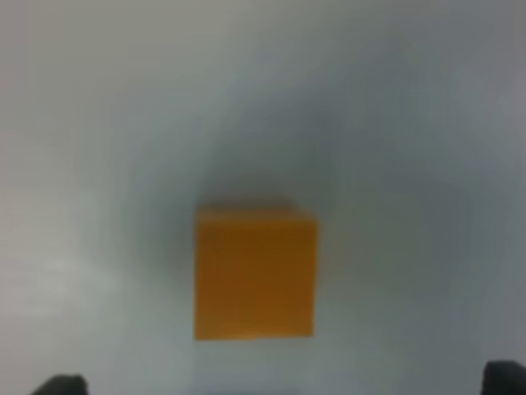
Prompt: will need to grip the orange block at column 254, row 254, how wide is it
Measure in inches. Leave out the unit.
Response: 1.5

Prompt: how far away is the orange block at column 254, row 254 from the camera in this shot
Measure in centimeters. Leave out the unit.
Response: 19.4

